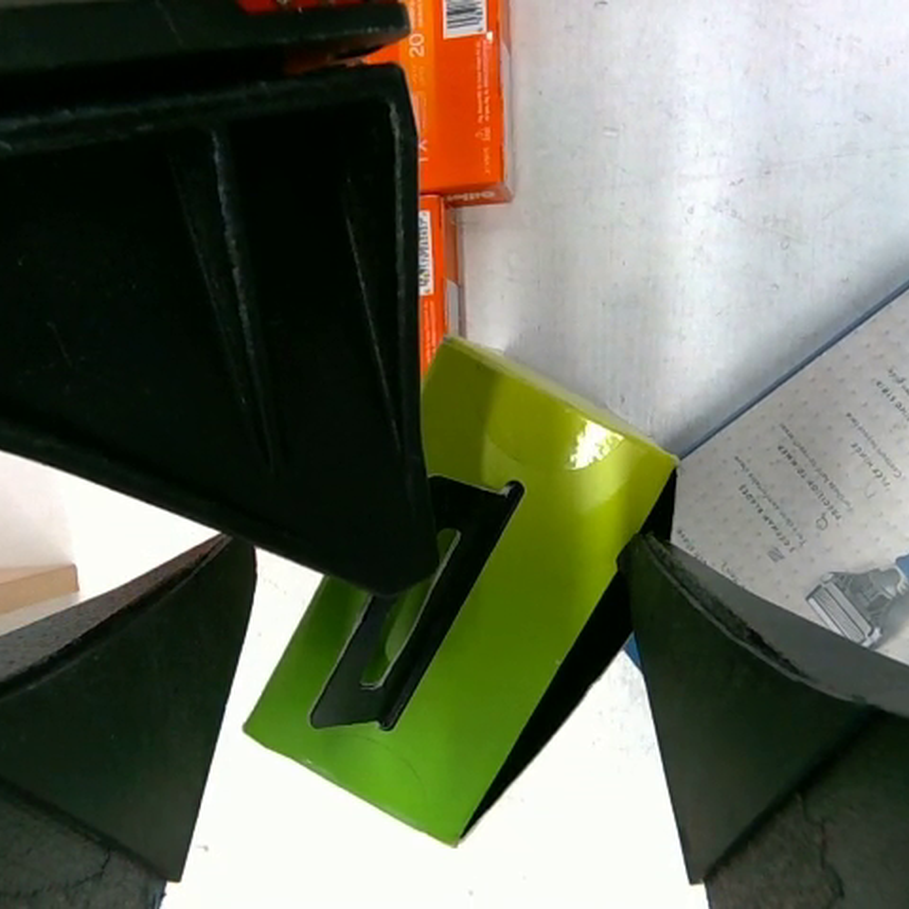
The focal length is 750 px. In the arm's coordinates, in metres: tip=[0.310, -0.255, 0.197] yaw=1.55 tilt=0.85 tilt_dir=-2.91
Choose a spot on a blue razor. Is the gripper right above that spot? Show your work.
Blue razor: at (855, 605)
Spot straight below the gripper: (444, 548)
Offset right in the picture: about 0.107 m
Offset up in the picture: about -0.040 m
Picture right, in the arm's axes = (cos(yaw), sin(yaw)) = (cos(1.55), sin(1.55)) = (0.021, 1.000)
Picture up, in the arm's axes = (-sin(yaw), cos(yaw)) = (-1.000, 0.021)
Move = offset right * picture right + offset up * picture up = 0.107 * (0.021, 1.000) + (-0.040) * (-1.000, 0.021) = (0.042, 0.106) m
New position = tip + move = (0.310, -0.255) + (0.042, 0.106) = (0.352, -0.149) m
Length of the move = sqrt(0.042^2 + 0.106^2) = 0.114 m
Lined up (within 0.02 m)? 0.114 >= 0.02, so no
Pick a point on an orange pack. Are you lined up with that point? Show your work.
Orange pack: at (455, 57)
Spot straight below the gripper: (444, 548)
Offset right in the picture: about -0.050 m
Offset up in the picture: about 0.172 m
Picture right, in the arm's axes = (cos(yaw), sin(yaw)) = (cos(1.55), sin(1.55)) = (0.021, 1.000)
Picture up, in the arm's axes = (-sin(yaw), cos(yaw)) = (-1.000, 0.021)
Move = offset right * picture right + offset up * picture up = -0.050 * (0.021, 1.000) + 0.172 * (-1.000, 0.021) = (-0.173, -0.046) m
New position = tip + move = (0.310, -0.255) + (-0.173, -0.046) = (0.137, -0.301) m
Length of the move = sqrt((-0.173)^2 + (-0.046)^2) = 0.179 m
Lined up (within 0.02 m)? 0.179 >= 0.02, so no
